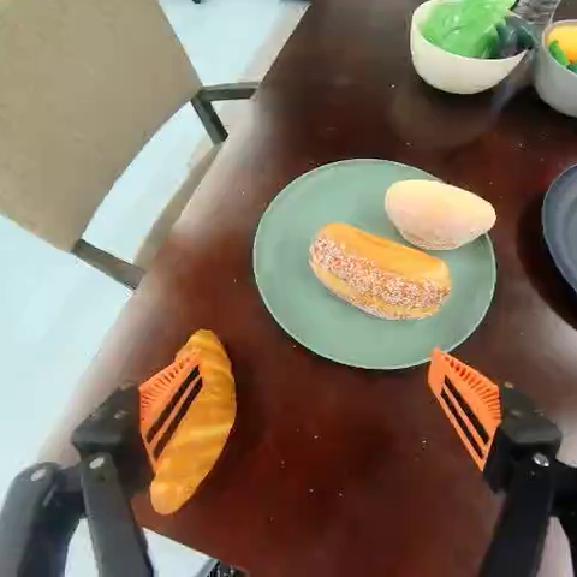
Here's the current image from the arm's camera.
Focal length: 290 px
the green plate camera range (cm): 28.7
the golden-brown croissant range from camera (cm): 22.9
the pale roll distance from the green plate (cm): 18.4
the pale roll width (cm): 6.8
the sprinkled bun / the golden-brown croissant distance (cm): 18.4
